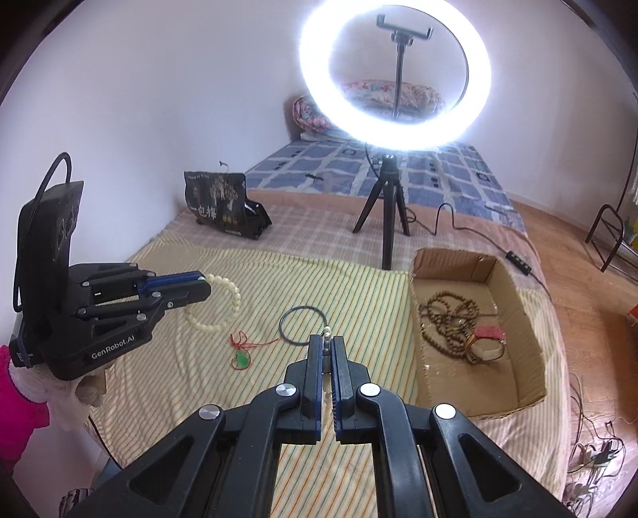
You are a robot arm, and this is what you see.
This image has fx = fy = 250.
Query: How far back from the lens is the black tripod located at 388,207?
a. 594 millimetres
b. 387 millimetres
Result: b.
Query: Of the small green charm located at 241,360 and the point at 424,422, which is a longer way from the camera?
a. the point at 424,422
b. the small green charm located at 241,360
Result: b.
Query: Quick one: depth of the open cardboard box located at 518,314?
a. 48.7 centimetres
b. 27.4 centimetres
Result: b.
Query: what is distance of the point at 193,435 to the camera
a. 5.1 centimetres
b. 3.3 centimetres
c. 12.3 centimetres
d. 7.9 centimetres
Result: a.
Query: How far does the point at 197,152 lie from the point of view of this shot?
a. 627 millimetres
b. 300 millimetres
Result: a.
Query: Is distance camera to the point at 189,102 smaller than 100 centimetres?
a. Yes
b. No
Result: a.
